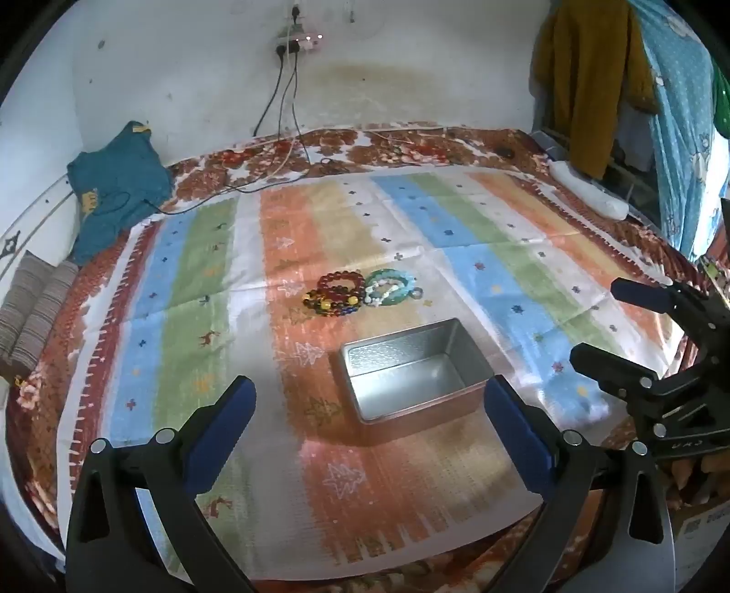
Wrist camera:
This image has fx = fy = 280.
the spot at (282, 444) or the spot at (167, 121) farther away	The spot at (167, 121).
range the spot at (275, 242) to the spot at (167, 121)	0.842 meters.
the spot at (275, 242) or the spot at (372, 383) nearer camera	The spot at (372, 383).
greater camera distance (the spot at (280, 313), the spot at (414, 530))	The spot at (280, 313).
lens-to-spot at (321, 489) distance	0.222 meters.
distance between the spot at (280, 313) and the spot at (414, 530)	0.326 meters.
